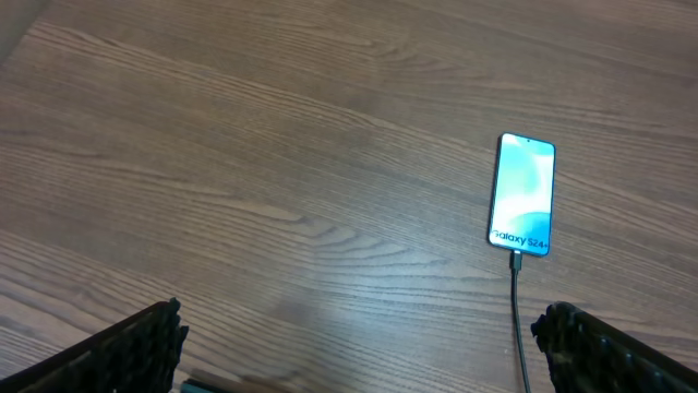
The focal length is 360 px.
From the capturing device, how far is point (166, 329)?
0.099 meters

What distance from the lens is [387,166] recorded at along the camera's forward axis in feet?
1.524

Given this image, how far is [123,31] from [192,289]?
0.392 metres

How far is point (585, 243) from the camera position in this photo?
1.463ft

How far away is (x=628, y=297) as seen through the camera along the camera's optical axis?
42.8 cm

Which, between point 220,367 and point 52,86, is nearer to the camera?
point 220,367

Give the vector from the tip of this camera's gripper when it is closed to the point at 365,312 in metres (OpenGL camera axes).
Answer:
(0.019, -0.099, -0.311)

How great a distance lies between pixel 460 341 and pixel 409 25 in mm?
450

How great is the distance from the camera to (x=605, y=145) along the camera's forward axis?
1.618 feet

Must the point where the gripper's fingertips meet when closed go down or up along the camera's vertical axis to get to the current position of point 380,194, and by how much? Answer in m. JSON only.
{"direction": "up", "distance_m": 0.037}

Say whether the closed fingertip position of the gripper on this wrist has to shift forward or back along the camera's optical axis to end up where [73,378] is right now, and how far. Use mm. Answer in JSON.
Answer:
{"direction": "back", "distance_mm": 27}

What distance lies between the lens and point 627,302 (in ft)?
1.398

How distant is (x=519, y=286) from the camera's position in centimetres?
42.5

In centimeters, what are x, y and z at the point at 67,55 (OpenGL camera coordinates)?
(-39.8, 19.9, -49.2)

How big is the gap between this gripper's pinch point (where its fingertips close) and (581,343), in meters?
0.057

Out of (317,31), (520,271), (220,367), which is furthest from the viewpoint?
(317,31)

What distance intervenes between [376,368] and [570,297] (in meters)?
0.249

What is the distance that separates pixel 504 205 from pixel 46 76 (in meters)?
0.638

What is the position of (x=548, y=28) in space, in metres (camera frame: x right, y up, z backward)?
(0.313, 0.266, -0.554)

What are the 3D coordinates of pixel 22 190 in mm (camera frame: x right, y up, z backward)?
(-402, 8, -430)

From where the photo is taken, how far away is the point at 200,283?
0.407 meters

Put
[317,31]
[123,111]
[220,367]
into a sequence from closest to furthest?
[220,367]
[123,111]
[317,31]

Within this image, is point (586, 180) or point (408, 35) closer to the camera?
point (586, 180)

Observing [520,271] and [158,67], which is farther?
[158,67]

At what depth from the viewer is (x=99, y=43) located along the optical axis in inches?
19.75

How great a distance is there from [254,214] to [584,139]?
0.462 m

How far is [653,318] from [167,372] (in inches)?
21.11
